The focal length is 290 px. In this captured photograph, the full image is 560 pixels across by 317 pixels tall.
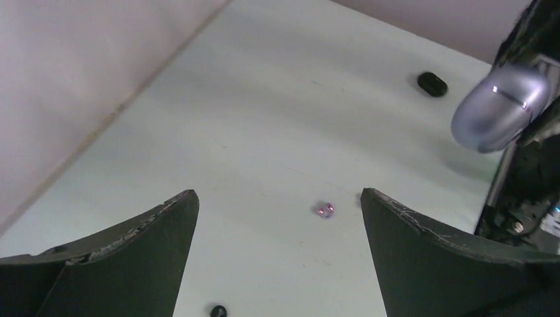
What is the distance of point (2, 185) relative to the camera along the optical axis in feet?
1.611

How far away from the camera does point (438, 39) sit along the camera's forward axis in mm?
689

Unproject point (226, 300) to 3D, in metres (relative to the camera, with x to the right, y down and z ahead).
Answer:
(-0.089, 0.227, 0.454)

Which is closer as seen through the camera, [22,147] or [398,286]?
[398,286]

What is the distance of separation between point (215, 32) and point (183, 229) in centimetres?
66.7

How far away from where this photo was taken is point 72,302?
63mm

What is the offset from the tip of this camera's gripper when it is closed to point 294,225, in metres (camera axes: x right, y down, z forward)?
(0.023, 0.098, 0.349)

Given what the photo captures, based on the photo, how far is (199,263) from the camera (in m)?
0.478

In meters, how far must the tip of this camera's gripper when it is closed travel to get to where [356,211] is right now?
0.387

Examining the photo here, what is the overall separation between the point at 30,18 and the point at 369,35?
24.93 inches

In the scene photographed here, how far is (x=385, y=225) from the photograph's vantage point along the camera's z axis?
0.114m

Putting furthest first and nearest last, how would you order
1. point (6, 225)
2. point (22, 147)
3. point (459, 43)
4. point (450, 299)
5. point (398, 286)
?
1. point (459, 43)
2. point (6, 225)
3. point (22, 147)
4. point (398, 286)
5. point (450, 299)

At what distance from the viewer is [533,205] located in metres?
0.483

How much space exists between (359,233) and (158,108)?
18.78 inches

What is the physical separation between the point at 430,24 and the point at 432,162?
0.360 metres

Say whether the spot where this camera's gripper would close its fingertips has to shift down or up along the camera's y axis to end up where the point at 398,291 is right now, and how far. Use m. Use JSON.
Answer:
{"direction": "down", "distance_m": 0.029}

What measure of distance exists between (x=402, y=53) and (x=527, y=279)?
0.690m

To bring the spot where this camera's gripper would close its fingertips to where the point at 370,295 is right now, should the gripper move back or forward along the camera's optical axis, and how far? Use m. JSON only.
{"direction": "forward", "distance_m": 0.301}

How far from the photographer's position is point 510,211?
48.4cm

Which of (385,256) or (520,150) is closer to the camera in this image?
(385,256)

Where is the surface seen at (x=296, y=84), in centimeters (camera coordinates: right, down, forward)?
(3.1, -16.1, 61.8)

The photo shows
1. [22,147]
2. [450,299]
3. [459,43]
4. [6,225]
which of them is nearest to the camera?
[450,299]

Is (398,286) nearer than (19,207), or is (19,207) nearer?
(398,286)

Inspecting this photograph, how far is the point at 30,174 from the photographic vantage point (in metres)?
0.522

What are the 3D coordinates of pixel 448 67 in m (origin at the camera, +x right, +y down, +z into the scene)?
(0.367, -0.202, 0.623)

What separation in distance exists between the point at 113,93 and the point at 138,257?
0.608 meters

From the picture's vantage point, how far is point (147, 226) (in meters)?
0.095
